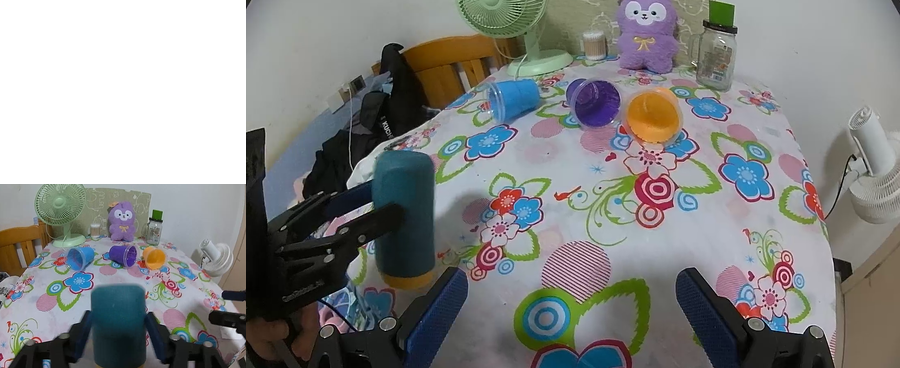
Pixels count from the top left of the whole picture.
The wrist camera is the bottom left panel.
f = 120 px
### farther from camera: the orange cup at [155, 259] or the purple cup at [124, 256]?
(a) the orange cup (b) the purple cup
a

### Does the purple cup at [124, 256] have a width larger than 0.1 m?
(a) No (b) Yes
a

### how long is the thing, the purple cup at [124, 256]
(a) 0.151 m (b) 0.238 m (c) 0.095 m (d) 0.376 m
c

### From the camera, how far is the white fan at [216, 260]?
(a) 0.343 m (b) 0.627 m
b

